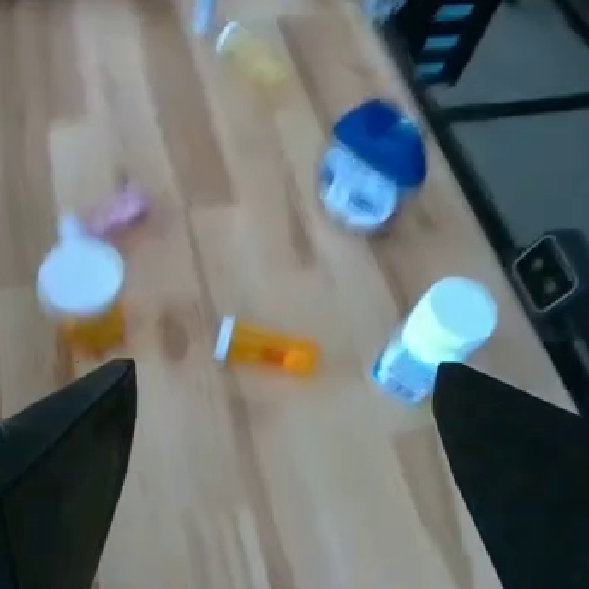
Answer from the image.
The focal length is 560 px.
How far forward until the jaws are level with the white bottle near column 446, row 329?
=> 170 mm.
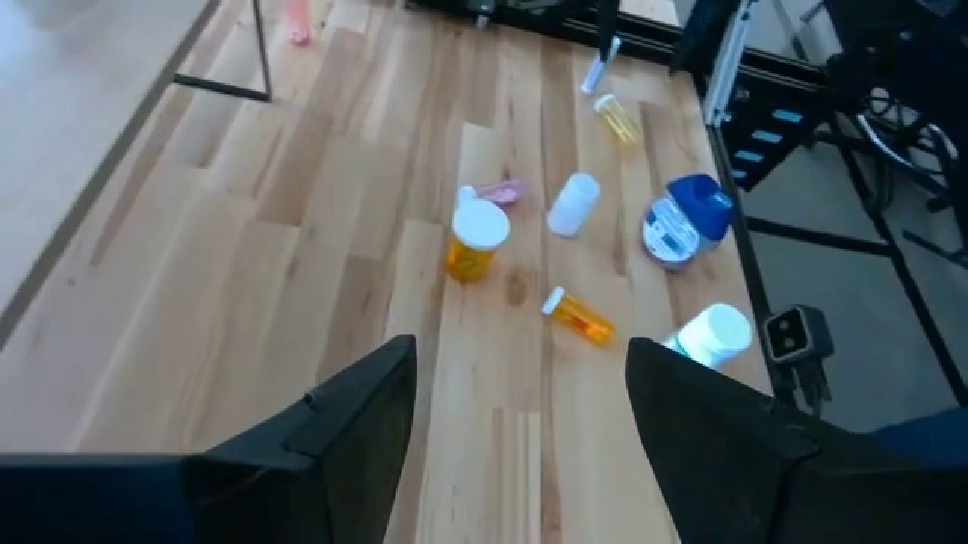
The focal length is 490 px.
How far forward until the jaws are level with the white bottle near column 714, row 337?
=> 234 mm.
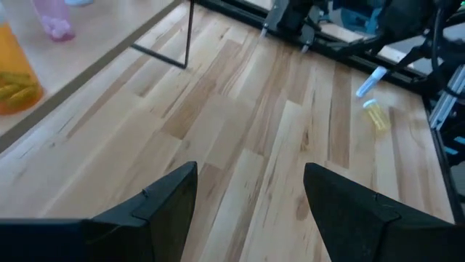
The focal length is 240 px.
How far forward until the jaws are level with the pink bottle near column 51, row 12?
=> 123 mm.
